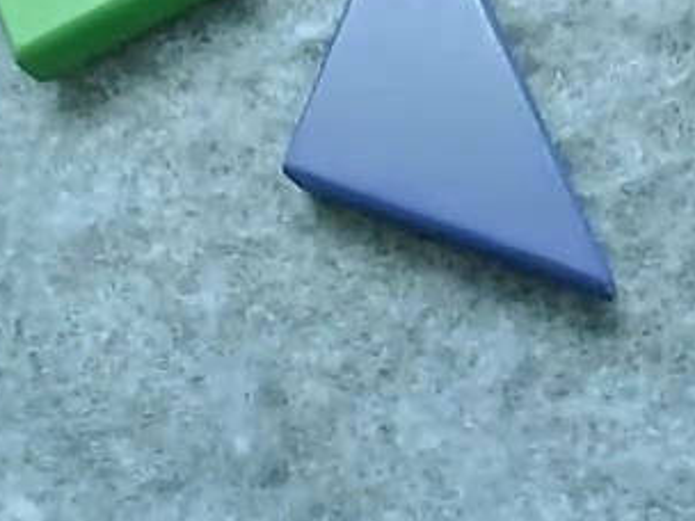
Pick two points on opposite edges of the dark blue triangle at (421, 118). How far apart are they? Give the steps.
Physical size ≈ 3.2 cm
Edges: (291, 178), (520, 74)
Size in pixels = √((520 - 291)² + (178 - 74)²) = 252 px
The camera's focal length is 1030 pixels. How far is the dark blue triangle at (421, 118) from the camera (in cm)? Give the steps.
Depth = focal length × physical size / size in pixels = 1030 × 3.2 / 252 = 13.1 cm
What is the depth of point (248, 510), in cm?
14.0
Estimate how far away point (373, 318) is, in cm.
13.9
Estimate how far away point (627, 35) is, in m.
0.137
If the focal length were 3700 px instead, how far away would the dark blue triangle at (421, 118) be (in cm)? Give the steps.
Depth = focal length × physical size / size in pixels = 3700 × 3.2 / 252 = 47.0 cm
